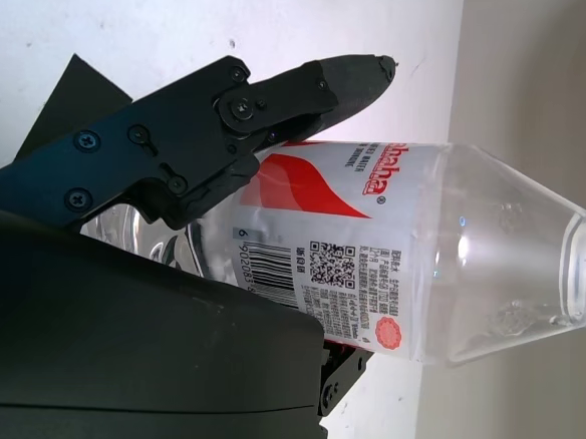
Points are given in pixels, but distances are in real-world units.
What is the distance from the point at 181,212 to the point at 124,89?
0.414 ft

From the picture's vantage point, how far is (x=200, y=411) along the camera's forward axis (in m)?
0.07

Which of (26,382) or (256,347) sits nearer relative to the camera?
(26,382)

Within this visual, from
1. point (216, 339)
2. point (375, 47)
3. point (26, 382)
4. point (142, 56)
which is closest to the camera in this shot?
point (26, 382)

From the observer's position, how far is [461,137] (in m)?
0.76

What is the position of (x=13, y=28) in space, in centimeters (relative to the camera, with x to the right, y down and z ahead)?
(-10.1, -6.9, 14.2)

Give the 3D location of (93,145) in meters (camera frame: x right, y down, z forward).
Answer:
(-0.035, -0.013, 0.069)

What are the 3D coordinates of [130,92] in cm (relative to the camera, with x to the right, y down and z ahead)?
(-7.5, -5.9, 18.2)

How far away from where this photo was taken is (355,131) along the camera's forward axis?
392 mm

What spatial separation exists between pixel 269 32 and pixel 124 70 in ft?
0.41

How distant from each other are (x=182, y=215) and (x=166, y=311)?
0.03m

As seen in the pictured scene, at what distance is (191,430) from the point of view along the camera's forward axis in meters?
0.06

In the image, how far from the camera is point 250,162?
88mm

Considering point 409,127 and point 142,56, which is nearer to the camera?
point 142,56

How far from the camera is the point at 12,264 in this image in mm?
48

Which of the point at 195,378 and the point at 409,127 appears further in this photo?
the point at 409,127

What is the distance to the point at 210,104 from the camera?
0.08 meters

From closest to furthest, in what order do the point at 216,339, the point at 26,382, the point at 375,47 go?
the point at 26,382 → the point at 216,339 → the point at 375,47

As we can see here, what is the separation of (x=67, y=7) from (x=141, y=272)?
0.15 metres

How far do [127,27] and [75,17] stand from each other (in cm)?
2.4

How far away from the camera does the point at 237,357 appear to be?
71 millimetres

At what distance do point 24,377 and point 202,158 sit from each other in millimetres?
47

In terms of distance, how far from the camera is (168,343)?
0.06m
